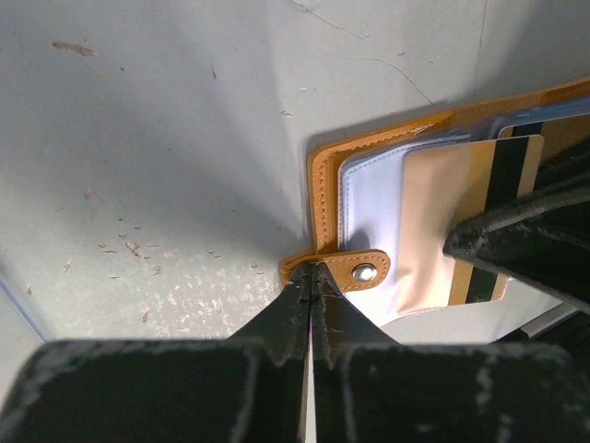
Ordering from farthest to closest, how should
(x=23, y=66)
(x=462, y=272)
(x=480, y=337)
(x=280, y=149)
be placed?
(x=480, y=337)
(x=462, y=272)
(x=280, y=149)
(x=23, y=66)

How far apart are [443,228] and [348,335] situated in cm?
9.8

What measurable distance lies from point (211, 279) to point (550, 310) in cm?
29.2

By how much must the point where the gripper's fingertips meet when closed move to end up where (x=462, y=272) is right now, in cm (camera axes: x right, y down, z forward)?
(7.1, 0.4, 2.9)

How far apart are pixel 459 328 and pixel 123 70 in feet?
0.769

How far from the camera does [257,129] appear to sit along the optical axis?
0.378 feet

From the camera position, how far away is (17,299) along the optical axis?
11.2 centimetres

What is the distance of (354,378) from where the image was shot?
0.106 ft

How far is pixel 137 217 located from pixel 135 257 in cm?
1.4

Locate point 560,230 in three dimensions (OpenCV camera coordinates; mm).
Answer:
(99, 3, 142)

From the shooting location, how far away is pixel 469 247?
15.6 centimetres

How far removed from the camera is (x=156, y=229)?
0.119 meters

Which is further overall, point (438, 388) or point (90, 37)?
point (90, 37)

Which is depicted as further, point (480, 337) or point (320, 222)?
point (480, 337)

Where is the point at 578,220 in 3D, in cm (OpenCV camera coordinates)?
(10.3, -0.1, 13.8)

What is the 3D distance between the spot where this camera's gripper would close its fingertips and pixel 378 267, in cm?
2.7

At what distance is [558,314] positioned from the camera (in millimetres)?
315

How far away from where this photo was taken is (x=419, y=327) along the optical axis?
224mm

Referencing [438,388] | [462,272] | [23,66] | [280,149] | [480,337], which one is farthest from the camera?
[480,337]

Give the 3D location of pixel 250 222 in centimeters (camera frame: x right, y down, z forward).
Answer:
(-1.5, 0.0, 13.2)

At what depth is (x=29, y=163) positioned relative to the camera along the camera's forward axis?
0.095 metres

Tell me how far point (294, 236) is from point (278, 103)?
0.163 ft

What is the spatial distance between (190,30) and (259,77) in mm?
21

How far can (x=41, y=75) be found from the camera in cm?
8.7

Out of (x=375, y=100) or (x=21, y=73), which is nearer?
(x=21, y=73)

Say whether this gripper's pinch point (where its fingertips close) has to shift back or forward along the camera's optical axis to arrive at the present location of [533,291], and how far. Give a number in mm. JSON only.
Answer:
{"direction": "forward", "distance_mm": 119}

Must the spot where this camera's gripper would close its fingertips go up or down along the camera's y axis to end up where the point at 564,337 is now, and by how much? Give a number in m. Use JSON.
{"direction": "down", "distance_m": 0.079}
